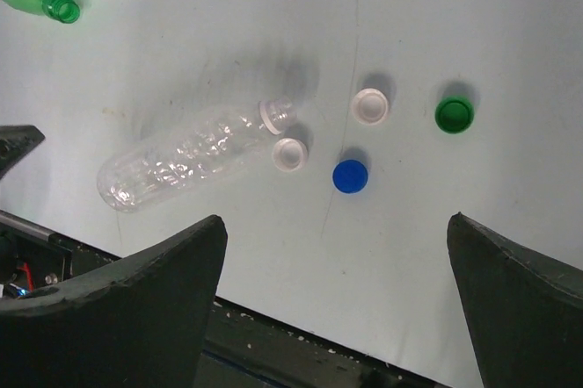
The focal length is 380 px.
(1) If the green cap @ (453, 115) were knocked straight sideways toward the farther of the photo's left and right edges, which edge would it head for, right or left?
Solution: Left.
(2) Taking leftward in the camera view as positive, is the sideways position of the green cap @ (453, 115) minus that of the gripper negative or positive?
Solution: Negative.
